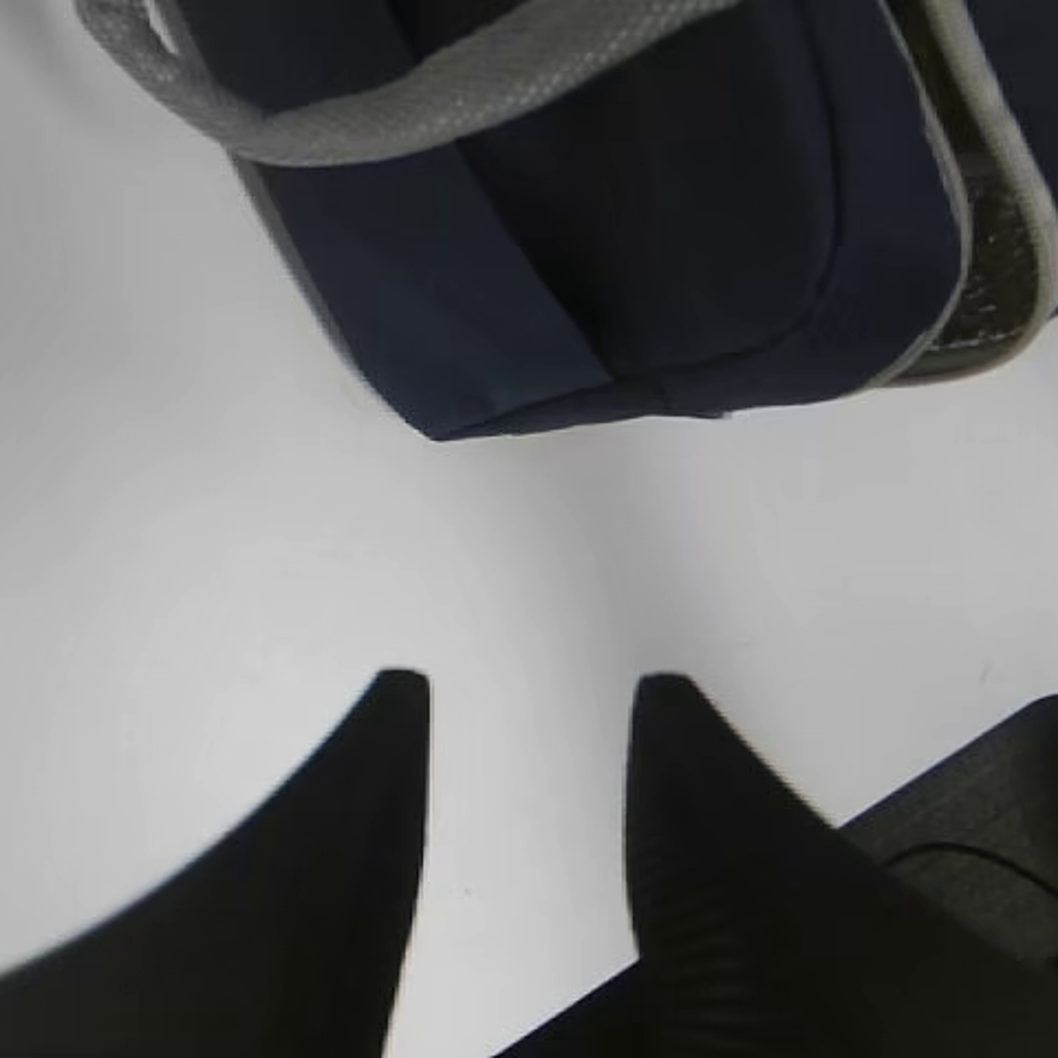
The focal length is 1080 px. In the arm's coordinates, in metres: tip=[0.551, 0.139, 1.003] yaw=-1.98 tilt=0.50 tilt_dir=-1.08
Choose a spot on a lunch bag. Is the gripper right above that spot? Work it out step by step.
Lunch bag: pixel (556, 214)
Spot straight below the gripper: (305, 611)
Offset right in the image ≈ 0.029 m
Offset up in the image ≈ 0.084 m
Image right, in the arm's axes = (cos(yaw), sin(yaw)) = (cos(-1.98), sin(-1.98)) = (-0.398, -0.917)
Image up, in the arm's axes = (-sin(yaw), cos(yaw)) = (0.917, -0.398)
Move = offset right * image right + offset up * image up = 0.029 * (-0.398, -0.917) + 0.084 * (0.917, -0.398) = (0.065, -0.060) m
New position = tip + move = (0.551, 0.139) + (0.065, -0.060) = (0.616, 0.079) m
Length of the move = sqrt(0.065^2 + (-0.060)^2) = 0.088 m
Lined up (within 0.02 m)? 0.088 >= 0.02, so no
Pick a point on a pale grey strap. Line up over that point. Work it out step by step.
Pale grey strap: pixel (552, 45)
Spot straight below the gripper: (305, 611)
Offset right in the image ≈ 0.013 m
Offset up in the image ≈ 0.097 m
Image right, in the arm's axes = (cos(yaw), sin(yaw)) = (cos(-1.98), sin(-1.98)) = (-0.398, -0.917)
Image up, in the arm's axes = (-sin(yaw), cos(yaw)) = (0.917, -0.398)
Move = offset right * image right + offset up * image up = 0.013 * (-0.398, -0.917) + 0.097 * (0.917, -0.398) = (0.084, -0.051) m
New position = tip + move = (0.551, 0.139) + (0.084, -0.051) = (0.635, 0.088) m
Length of the move = sqrt(0.084^2 + (-0.051)^2) = 0.098 m
Already lined up (within 0.02 m)? 0.098 >= 0.02, so no
